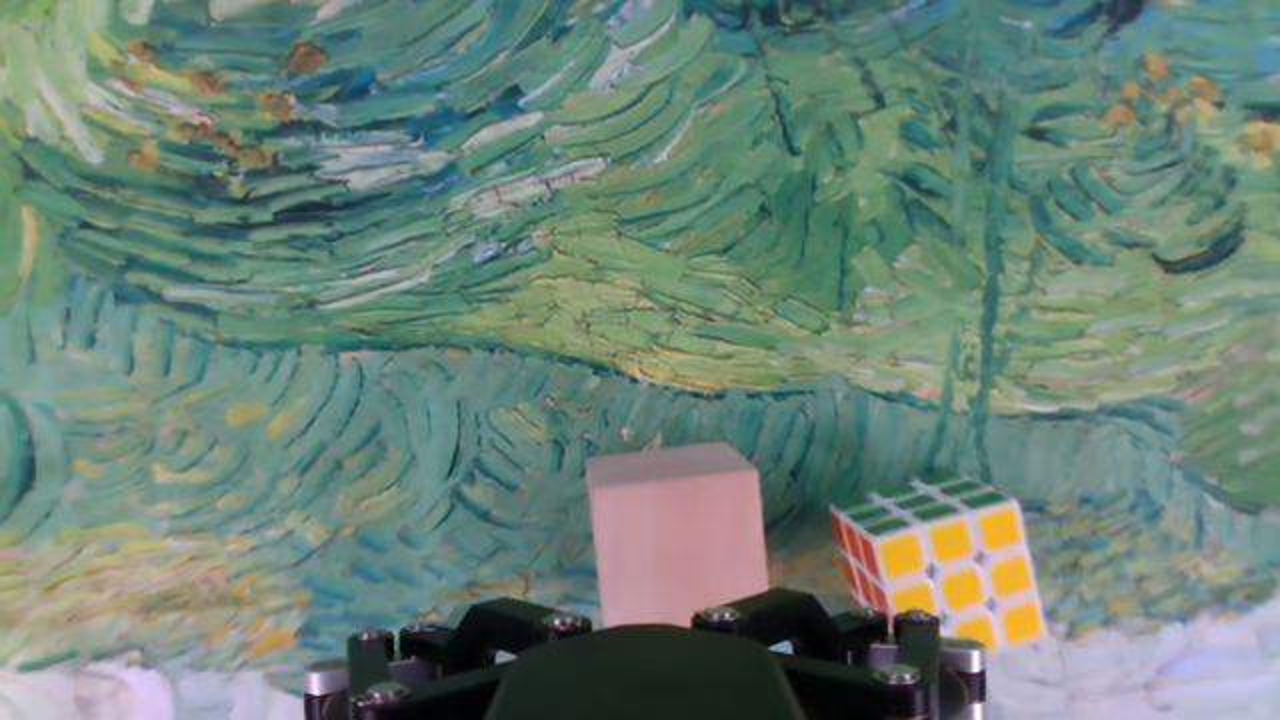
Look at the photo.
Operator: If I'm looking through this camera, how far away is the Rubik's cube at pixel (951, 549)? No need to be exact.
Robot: approx. 33 centimetres
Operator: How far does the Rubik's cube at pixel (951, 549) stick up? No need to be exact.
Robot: approx. 6 centimetres
